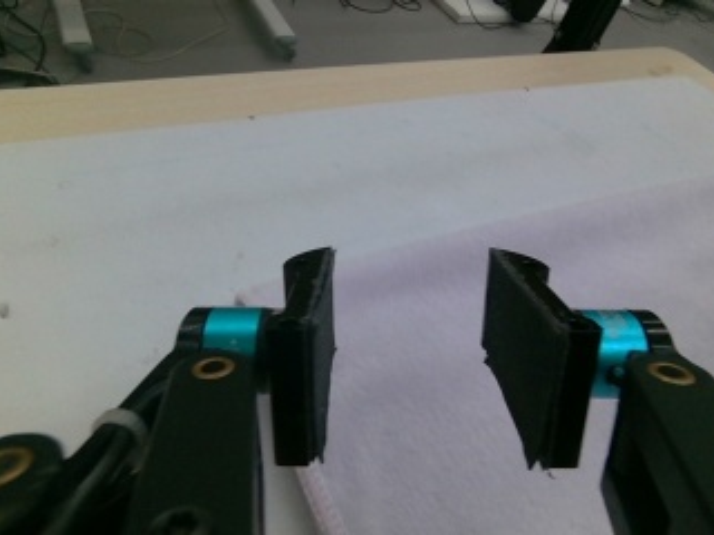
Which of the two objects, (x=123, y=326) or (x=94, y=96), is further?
(x=94, y=96)

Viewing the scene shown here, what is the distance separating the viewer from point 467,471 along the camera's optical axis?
16.3 cm

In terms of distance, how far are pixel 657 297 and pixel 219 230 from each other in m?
0.21

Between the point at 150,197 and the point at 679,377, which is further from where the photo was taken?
the point at 150,197

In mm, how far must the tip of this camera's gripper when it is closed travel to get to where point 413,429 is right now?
74

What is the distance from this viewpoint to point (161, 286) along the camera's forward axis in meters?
0.18

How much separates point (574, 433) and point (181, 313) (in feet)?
0.47

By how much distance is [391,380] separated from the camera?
7.04 inches

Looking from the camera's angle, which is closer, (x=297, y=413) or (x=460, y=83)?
(x=297, y=413)

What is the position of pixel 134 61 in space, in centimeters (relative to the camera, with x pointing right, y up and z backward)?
(-62.9, 58.5, -137.4)

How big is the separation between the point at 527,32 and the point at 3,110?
2.19 meters

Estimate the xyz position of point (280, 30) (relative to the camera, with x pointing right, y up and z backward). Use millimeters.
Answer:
(-240, 742, -1511)

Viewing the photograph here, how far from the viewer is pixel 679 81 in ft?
1.34

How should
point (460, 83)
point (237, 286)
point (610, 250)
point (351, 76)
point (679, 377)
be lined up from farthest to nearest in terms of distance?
point (460, 83) → point (351, 76) → point (610, 250) → point (237, 286) → point (679, 377)

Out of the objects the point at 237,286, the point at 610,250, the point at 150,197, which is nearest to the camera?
the point at 237,286

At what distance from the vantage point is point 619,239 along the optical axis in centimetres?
25.6

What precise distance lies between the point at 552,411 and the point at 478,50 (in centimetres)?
199.4

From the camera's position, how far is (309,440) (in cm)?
7.6

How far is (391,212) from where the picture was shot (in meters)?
0.24

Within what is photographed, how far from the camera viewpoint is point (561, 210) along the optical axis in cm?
26.2

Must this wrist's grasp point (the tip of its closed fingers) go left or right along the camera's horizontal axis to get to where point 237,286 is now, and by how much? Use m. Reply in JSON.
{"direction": "left", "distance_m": 0.058}

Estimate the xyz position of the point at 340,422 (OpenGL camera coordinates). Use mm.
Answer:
(-6, -53, -165)

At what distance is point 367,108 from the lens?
0.946 feet

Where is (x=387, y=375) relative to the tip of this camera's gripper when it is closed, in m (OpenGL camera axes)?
(0.000, -0.033, -0.066)

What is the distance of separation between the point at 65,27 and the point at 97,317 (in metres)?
1.49

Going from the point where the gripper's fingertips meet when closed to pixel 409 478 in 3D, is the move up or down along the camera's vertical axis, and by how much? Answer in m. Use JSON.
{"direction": "down", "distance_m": 0.062}

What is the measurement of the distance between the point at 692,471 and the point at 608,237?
0.751ft
